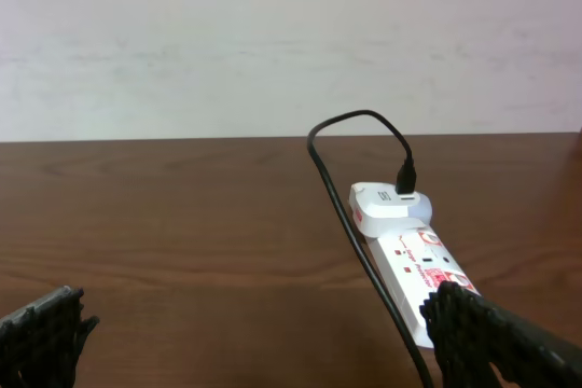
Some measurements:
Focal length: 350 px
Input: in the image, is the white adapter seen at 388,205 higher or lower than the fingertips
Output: higher
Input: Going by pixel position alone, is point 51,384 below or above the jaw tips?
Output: below
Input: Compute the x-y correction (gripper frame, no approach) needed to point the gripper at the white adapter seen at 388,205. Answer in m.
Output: 0.134 right and 0.080 down
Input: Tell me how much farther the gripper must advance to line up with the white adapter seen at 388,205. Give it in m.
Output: 0.230
